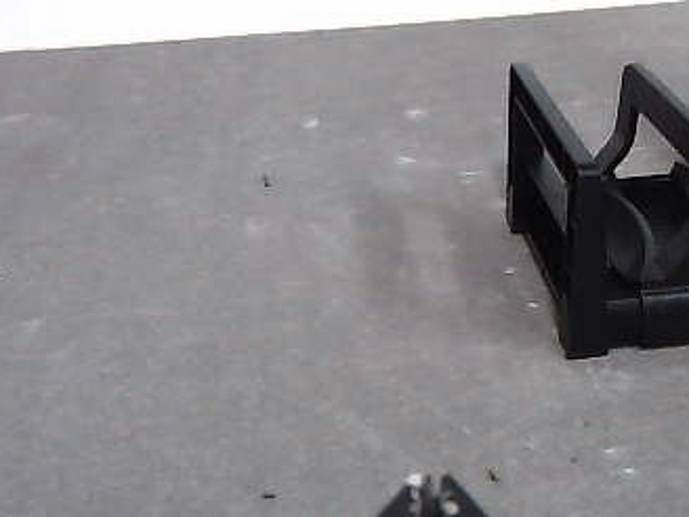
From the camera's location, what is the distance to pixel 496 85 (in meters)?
0.626

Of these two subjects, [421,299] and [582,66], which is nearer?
[421,299]

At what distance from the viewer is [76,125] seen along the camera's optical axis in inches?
24.06

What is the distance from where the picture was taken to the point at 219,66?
696mm

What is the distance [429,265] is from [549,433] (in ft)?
0.408

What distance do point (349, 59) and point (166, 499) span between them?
44.5 cm

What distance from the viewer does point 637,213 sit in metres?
0.397

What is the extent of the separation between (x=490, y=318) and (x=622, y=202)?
7.9 cm

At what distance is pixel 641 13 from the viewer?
2.443 feet

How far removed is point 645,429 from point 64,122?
42.9 centimetres

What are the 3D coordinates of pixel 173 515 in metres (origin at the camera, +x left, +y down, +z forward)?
(0.054, 0.081, 0.303)

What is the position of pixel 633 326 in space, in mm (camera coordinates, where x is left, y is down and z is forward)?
(-111, 26, 358)

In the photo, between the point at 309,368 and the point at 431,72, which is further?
the point at 431,72

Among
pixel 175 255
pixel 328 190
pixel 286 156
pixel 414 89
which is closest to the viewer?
pixel 175 255

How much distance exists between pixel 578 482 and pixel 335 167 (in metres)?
0.273

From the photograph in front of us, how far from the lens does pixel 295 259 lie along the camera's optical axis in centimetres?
44.3

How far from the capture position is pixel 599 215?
12.97 inches

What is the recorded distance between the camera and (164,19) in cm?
76.1

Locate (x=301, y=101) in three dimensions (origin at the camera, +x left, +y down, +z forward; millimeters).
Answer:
(27, -100, 621)

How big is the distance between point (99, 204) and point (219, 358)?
16.3 cm

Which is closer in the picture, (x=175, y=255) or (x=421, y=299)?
(x=421, y=299)

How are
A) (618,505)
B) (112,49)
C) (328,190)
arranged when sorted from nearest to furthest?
(618,505), (328,190), (112,49)

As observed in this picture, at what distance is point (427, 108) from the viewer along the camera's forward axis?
60.0cm
